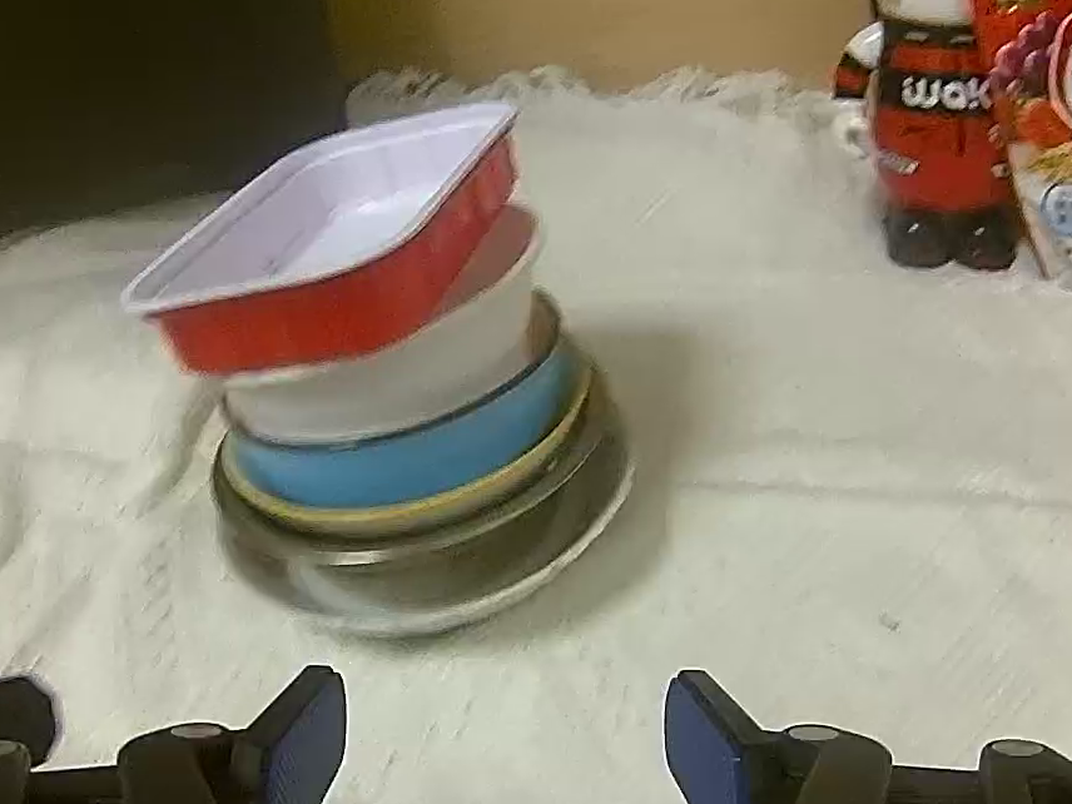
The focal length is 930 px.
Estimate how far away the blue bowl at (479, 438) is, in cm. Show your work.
Real size ≈ 12.4 cm
Edge pixels: (253, 485), (568, 395)
Size in pixels = √((568 − 253)² + (485 − 395)²) = 328 px
Distance = focal length × real size / size in pixels = 930 × 12.4 / 328 = 35.2 cm
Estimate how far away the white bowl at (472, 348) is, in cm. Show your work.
Real size ≈ 11.0 cm
Edge pixels: (269, 441), (531, 279)
Size in pixels = √((531 − 269)² + (441 − 279)²) = 308 px
Distance = focal length × real size / size in pixels = 930 × 11.0 / 308 = 33.2 cm
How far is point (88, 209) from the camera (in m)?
0.706
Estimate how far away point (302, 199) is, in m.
0.393
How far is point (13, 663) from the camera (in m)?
0.404
